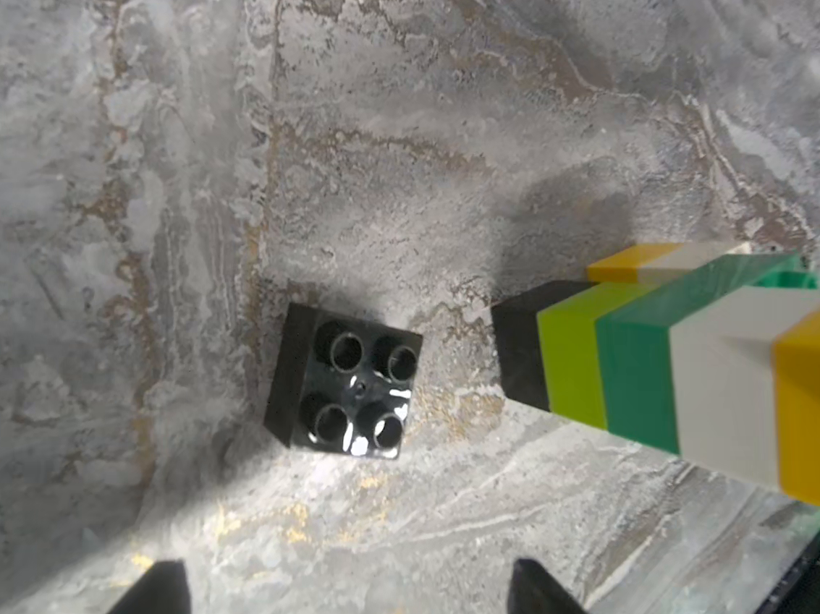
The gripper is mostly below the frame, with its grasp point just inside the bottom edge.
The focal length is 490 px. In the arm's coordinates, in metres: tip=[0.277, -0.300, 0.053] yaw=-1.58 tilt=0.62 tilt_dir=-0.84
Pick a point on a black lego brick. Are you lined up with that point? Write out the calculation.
Black lego brick: at (338, 406)
Going straight down, the gripper lands at: (278, 503)
Offset right in the picture: about 0.007 m
Offset up in the picture: about 0.030 m
Picture right, in the arm's axes = (cos(yaw), sin(yaw)) = (cos(-1.58), sin(-1.58)) = (-0.009, -1.000)
Picture up, in the arm's axes = (-sin(yaw), cos(yaw)) = (1.000, -0.009)
Move = offset right * picture right + offset up * picture up = 0.007 * (-0.009, -1.000) + 0.030 * (1.000, -0.009) = (0.030, -0.007) m
New position = tip + move = (0.277, -0.300) + (0.030, -0.007) = (0.307, -0.307) m
Length of the move = sqrt(0.030^2 + (-0.007)^2) = 0.031 m
Lined up (within 0.02 m)? 0.031 >= 0.02, so no
